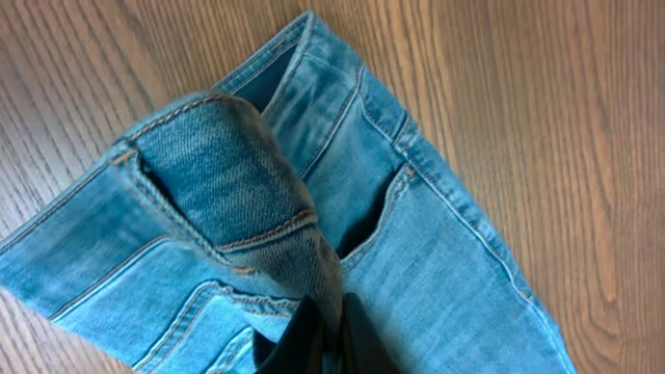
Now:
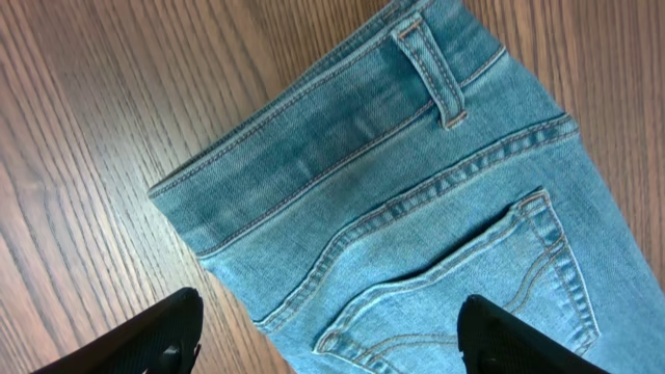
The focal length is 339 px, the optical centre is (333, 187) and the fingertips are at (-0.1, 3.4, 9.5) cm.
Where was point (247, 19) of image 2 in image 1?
[133, 41]
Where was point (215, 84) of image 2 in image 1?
[99, 107]
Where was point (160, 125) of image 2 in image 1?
[35, 150]
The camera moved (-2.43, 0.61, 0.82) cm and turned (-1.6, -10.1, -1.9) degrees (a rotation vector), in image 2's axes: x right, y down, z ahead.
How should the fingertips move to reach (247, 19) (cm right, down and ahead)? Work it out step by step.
Same point in image 1: (133, 41)
Lens distortion: small
With the camera's turn undone = (133, 41) rotated by (1.6, 10.1, 1.9) degrees = (209, 37)
Shift in x = 209 - 247 = -38 px
Pixels from centre = 209 - 333 = -124 px
Depth = (focal length * move right - pixels from centre * move ahead) / shift = (339 * (-2.43) - (-124) * 0.82) / (-38) = (-823.77 - (-101.68)) / (-38) = -722.09 / (-38) = 19.0 cm
Right of the camera = (x - centre x) * depth / focal length = (247 - 333) * 19.0 / 339 = -4.8 cm
Down from the camera = (y - centre y) * depth / focal length = (19 - 187) * 19.0 / 339 = -9.4 cm
Offset = (right, down, depth) - fingertips = (-4.8, -9.4, 19.0) - (-0.1, 3.4, 9.5) = (-4.7, -12.8, 9.5) cm
Would closing now pinch that exact spot? no
